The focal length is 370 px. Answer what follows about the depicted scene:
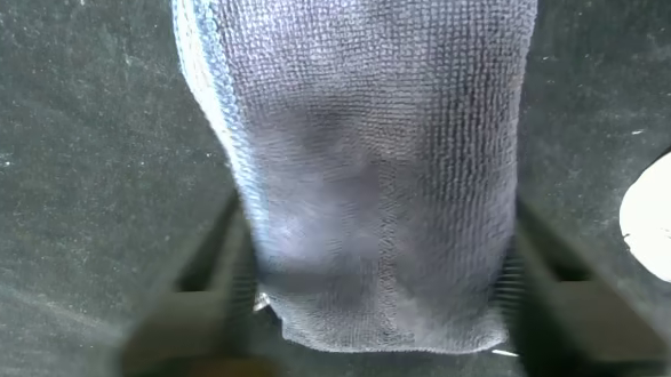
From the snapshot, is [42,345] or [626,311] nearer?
[626,311]

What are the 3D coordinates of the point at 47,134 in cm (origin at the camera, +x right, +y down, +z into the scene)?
(-9.2, -1.7, 11.7)

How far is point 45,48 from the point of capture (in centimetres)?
10.3

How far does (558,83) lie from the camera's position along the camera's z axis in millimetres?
115

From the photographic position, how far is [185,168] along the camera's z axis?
0.416 ft

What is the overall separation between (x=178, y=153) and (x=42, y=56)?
4.5 cm

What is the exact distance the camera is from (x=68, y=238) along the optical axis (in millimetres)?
140

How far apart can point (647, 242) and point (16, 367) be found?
295 millimetres

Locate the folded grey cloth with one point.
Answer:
(365, 152)

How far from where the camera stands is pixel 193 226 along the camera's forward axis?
0.460 feet

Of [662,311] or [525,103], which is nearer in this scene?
[525,103]

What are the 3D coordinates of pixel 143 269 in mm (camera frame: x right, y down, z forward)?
(-79, 33, 151)

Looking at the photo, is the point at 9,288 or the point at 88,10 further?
the point at 9,288

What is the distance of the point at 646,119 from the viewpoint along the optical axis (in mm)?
123

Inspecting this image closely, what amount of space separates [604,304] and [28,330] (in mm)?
224

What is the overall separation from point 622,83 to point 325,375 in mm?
181

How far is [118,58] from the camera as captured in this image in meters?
0.106

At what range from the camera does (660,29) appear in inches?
4.21
